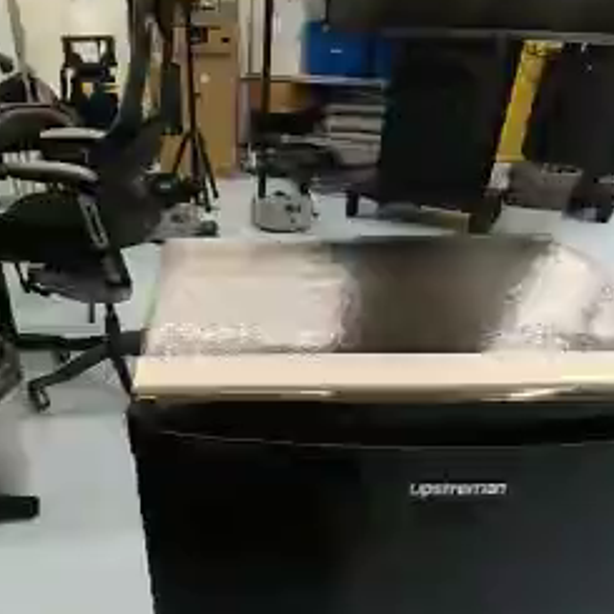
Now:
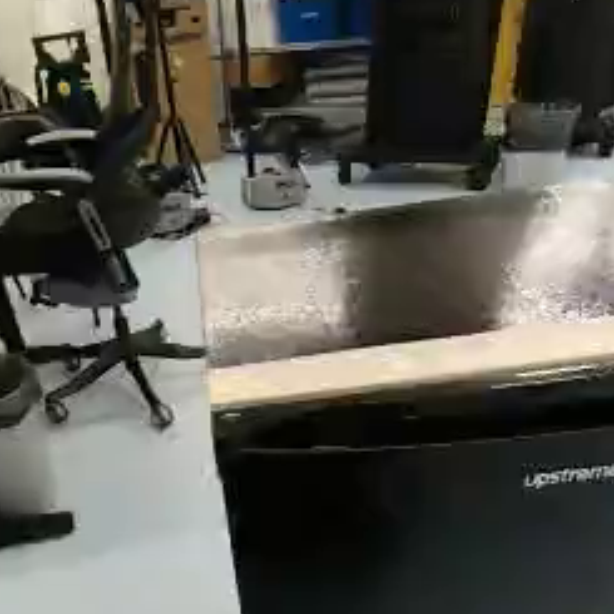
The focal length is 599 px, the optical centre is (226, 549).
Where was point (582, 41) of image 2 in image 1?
[590, 109]
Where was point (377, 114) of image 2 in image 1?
[387, 153]
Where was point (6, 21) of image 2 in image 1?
[39, 17]
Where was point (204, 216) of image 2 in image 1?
[210, 230]
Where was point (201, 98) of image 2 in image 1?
[223, 117]
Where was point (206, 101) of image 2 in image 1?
[228, 120]
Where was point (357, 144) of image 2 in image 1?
[367, 180]
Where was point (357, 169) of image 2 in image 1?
[364, 203]
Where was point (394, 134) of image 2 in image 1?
[402, 174]
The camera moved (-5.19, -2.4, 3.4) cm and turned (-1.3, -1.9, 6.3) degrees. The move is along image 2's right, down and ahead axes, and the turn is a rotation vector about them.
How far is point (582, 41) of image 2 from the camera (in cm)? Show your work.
In image 1: (590, 109)
Lens distortion: too large to triangulate
Depth by eye ≈ 324.3 cm
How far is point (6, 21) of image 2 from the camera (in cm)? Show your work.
In image 1: (39, 17)
Lens distortion: too large to triangulate
Depth by eye ≈ 330.9 cm
